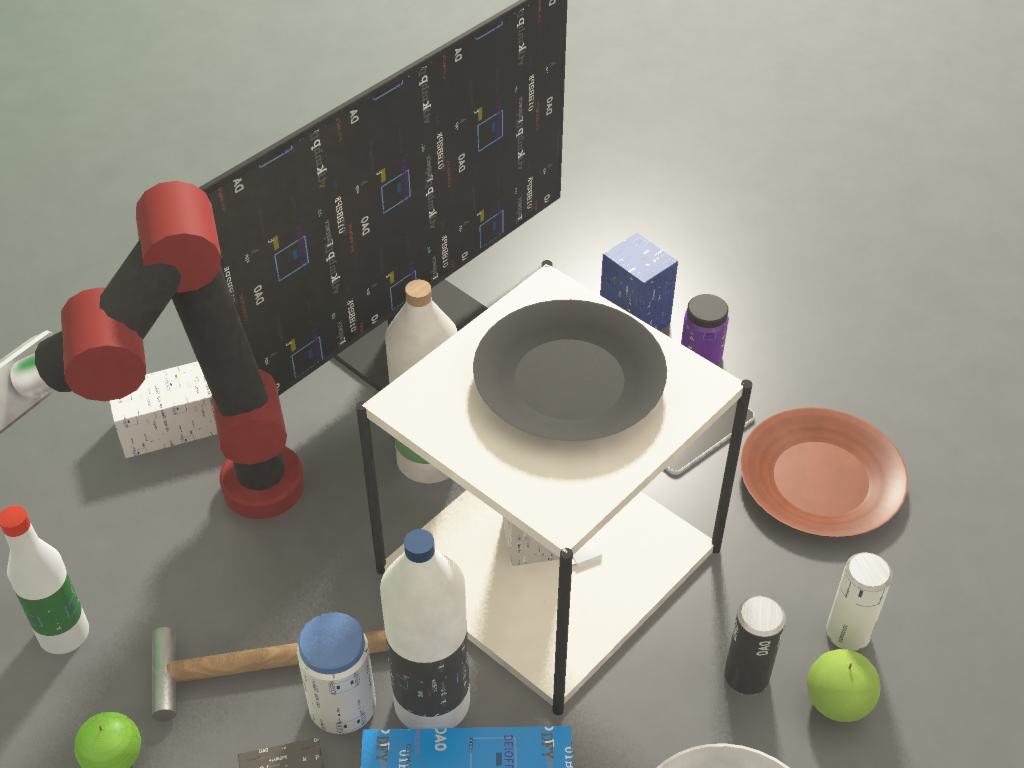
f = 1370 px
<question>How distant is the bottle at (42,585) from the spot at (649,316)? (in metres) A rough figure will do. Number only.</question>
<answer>0.9</answer>
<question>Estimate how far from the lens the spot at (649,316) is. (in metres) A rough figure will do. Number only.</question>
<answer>1.9</answer>
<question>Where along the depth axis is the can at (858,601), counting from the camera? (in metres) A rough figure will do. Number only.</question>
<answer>1.5</answer>
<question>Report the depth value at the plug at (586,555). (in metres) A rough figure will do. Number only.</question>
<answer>1.7</answer>
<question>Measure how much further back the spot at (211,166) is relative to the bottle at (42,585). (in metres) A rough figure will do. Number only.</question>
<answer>0.7</answer>
